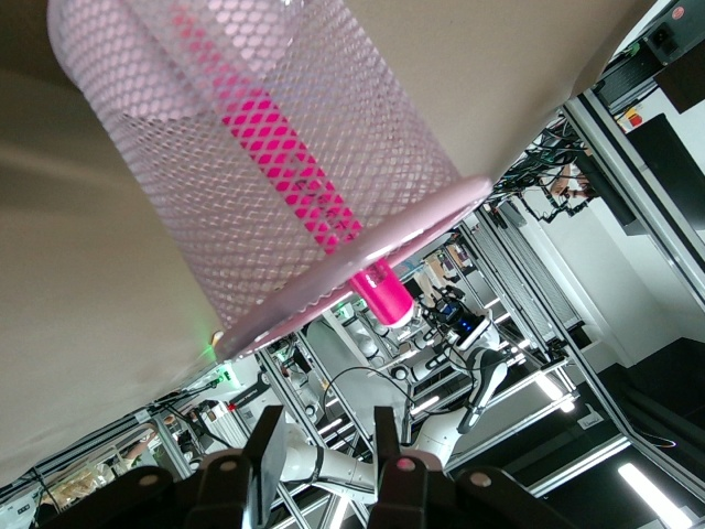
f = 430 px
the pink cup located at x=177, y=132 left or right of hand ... left
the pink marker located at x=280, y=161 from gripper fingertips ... 4.3 in
